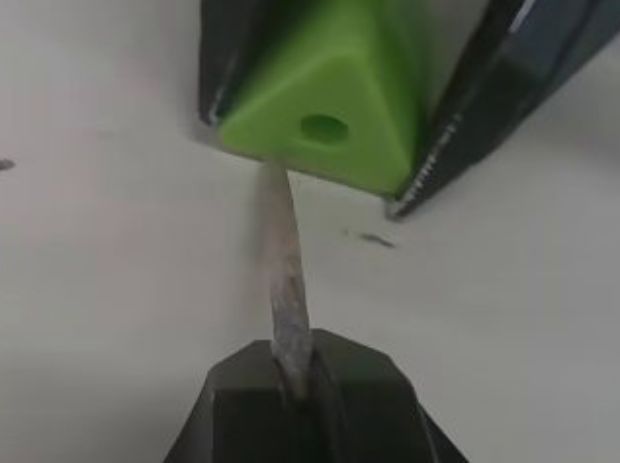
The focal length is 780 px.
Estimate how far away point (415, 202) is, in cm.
11.9
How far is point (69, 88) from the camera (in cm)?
12.6
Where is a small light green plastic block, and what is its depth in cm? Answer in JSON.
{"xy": [333, 96], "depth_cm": 11.0}
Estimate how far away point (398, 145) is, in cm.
11.3
